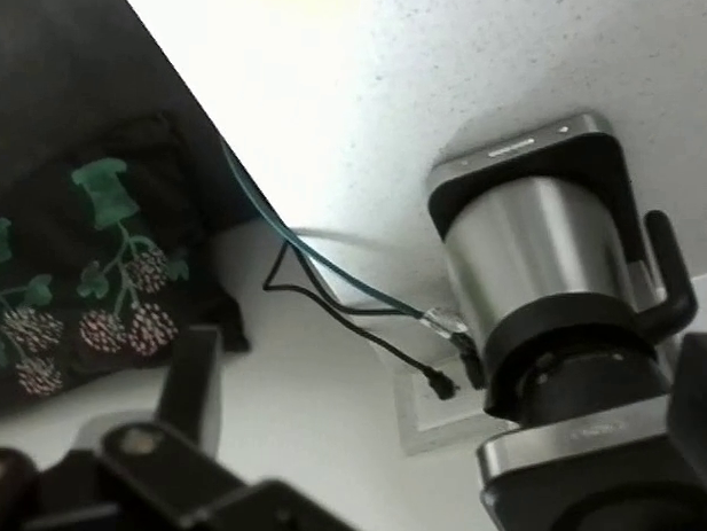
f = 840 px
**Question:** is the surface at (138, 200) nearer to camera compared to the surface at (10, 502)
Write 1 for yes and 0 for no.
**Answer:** 0

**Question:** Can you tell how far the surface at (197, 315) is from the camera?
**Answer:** approx. 1130 millimeters

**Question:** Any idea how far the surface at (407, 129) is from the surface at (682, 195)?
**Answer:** approx. 278 millimeters

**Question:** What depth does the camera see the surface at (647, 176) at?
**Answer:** approx. 808 millimeters

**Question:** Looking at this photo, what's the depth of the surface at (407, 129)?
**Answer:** approx. 754 millimeters

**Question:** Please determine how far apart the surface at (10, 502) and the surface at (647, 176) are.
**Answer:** approx. 783 millimeters

